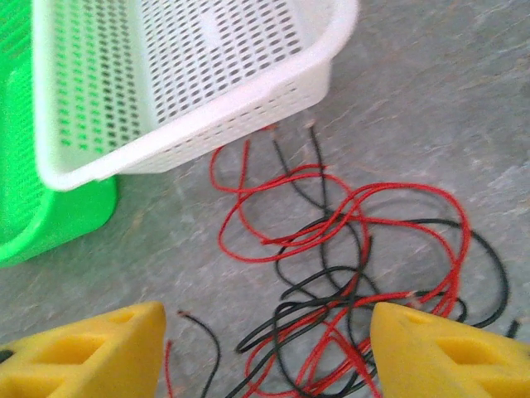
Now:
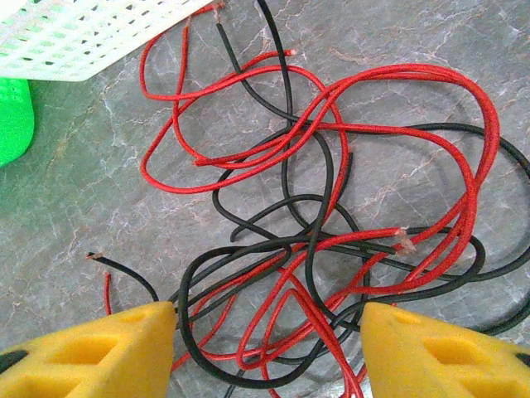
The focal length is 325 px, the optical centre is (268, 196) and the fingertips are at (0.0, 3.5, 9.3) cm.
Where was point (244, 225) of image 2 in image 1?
[293, 288]
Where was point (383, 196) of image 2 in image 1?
[395, 268]
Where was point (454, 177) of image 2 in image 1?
[444, 255]
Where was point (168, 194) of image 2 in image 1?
[229, 262]
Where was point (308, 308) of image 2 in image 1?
[345, 350]
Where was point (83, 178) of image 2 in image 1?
[154, 246]
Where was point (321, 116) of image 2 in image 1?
[352, 212]
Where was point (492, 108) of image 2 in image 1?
[465, 210]
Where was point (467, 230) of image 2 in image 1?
[455, 293]
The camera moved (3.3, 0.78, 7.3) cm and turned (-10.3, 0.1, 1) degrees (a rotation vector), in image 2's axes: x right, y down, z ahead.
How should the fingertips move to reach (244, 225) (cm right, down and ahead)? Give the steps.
Same point in image 1: (293, 288)
Lens distortion: small
Without the rotation = (293, 288) rotated by (10.3, -0.1, -1) degrees = (293, 227)
Disparity in x = 293 - 244 = 49 px
Pixels from centre = 293 - 268 = 25 px
Depth = (focal length * move right - pixels from centre * move ahead) / disparity = (325 * 3.3 - 25 * 7.3) / 49 = (1072.5 - 182.5) / 49 = 890 / 49 = 18.2 cm
Right of the camera = (x - centre x) * depth / focal length = (244 - 268) * 18.2 / 325 = -1.3 cm
Down from the camera = (y - centre y) * depth / focal length = (225 - 196) * 18.2 / 325 = 1.6 cm
Offset = (right, down, depth) - fingertips = (-1.3, 1.6, 18.2) - (0.0, 3.5, 9.3) = (-1.3, -1.9, 8.9) cm
If I closed now, would that point be between the fingertips? no
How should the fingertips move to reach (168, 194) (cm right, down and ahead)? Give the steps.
Same point in image 1: (229, 262)
Lens distortion: small
Without the rotation = (229, 262) rotated by (10.3, -0.1, -1) degrees = (230, 203)
Disparity in x = 230 - 168 = 62 px
Pixels from centre = 230 - 268 = -38 px
Depth = (focal length * move right - pixels from centre * move ahead) / disparity = (325 * 3.3 - (-38) * 7.3) / 62 = (1072.5 - (-277.4)) / 62 = 1349.9 / 62 = 21.8 cm
Right of the camera = (x - centre x) * depth / focal length = (168 - 268) * 21.8 / 325 = -6.7 cm
Down from the camera = (y - centre y) * depth / focal length = (194 - 196) * 21.8 / 325 = -0.1 cm
Offset = (right, down, depth) - fingertips = (-6.7, -0.1, 21.8) - (0.0, 3.5, 9.3) = (-6.7, -3.6, 12.5) cm
If I closed now, would that point be between the fingertips? no
